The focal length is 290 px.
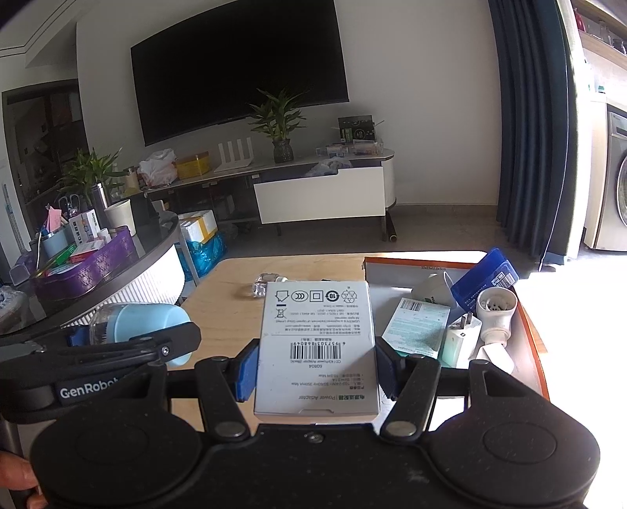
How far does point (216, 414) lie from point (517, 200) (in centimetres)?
152.5

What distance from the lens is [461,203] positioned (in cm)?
158.8

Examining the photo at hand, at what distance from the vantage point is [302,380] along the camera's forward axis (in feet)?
0.374

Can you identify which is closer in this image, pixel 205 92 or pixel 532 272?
pixel 532 272

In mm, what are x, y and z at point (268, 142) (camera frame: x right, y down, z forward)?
(-280, -769, 1558)

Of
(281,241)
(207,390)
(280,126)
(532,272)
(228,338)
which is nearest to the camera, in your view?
(207,390)

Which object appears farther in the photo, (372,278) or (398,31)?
(398,31)

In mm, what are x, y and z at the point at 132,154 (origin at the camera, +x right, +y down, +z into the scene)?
(-1347, -883, 1695)

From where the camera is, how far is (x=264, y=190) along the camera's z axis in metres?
1.289

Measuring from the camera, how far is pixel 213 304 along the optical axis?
48.6 centimetres

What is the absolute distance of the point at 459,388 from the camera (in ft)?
0.264

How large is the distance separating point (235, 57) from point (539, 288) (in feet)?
6.240

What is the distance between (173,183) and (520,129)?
1.902 m

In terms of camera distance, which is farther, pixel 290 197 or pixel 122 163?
pixel 122 163

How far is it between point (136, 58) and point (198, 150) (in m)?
0.890

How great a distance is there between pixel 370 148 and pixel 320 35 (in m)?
0.718

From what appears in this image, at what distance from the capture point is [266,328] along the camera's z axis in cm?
13.0

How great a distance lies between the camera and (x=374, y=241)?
1477 mm

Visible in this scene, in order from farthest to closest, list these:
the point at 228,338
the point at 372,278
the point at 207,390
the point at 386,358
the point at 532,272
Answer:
the point at 532,272 → the point at 372,278 → the point at 228,338 → the point at 386,358 → the point at 207,390

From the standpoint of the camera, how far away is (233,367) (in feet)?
0.329

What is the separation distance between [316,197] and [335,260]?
0.786m

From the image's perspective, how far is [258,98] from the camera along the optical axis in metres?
1.397

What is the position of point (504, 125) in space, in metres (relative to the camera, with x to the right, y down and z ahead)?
(1.002, -0.799, 1.176)
